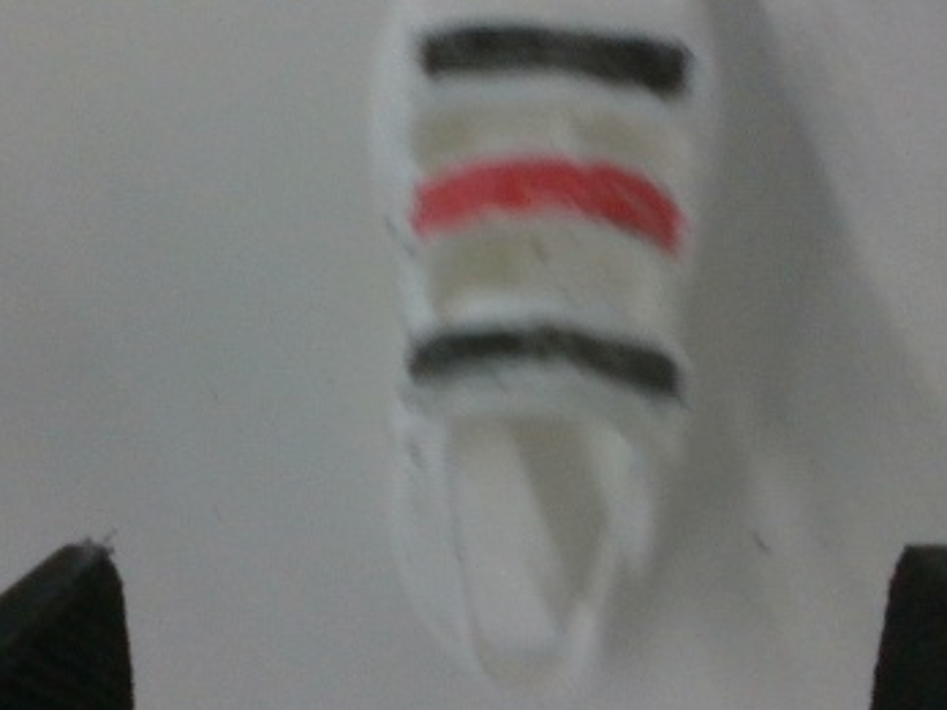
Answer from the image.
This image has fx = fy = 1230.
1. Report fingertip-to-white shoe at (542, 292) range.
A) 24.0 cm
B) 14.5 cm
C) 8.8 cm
C
